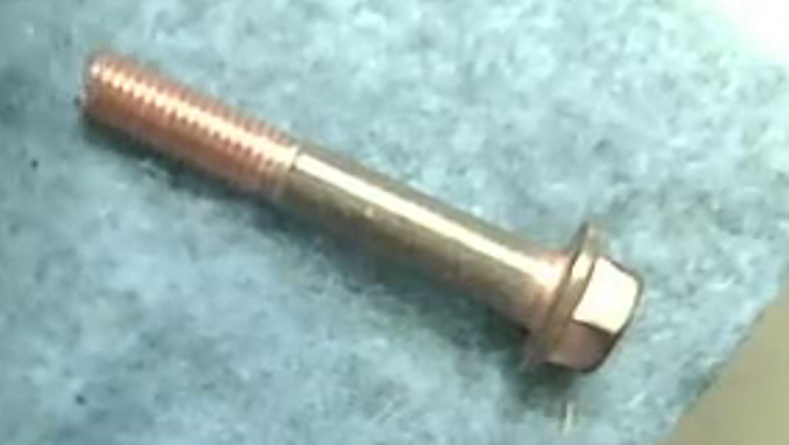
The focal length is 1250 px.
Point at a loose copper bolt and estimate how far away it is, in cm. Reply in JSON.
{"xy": [354, 209], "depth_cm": 15.7}
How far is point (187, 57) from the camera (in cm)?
16.4
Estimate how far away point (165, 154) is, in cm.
16.2
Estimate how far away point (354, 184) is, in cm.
15.7
